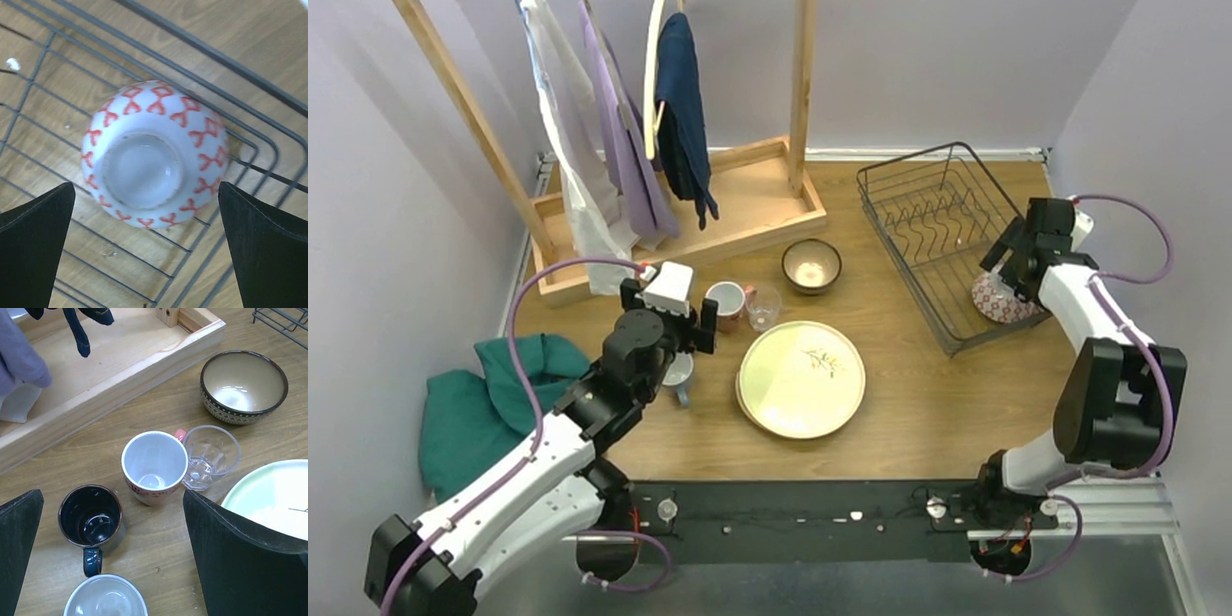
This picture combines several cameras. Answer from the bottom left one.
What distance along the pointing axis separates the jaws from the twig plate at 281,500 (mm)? 64
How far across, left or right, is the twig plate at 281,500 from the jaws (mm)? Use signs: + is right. 181
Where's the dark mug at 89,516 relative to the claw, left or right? left
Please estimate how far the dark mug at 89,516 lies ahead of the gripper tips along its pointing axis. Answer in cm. 6.8
